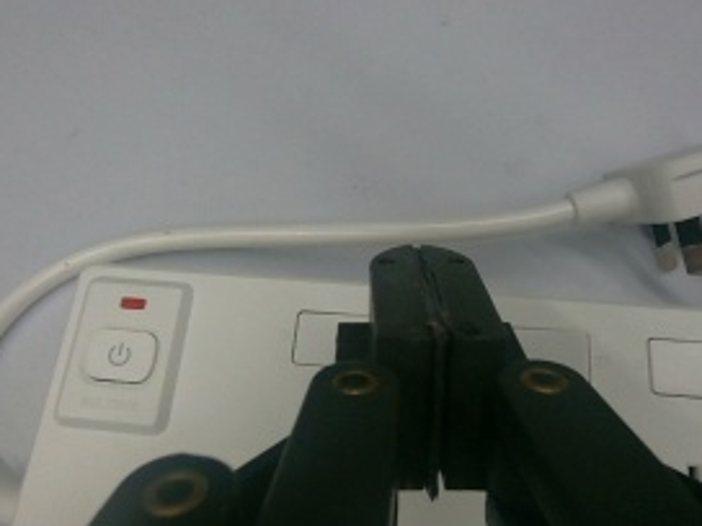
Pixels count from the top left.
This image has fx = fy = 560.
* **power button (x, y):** (117,354)
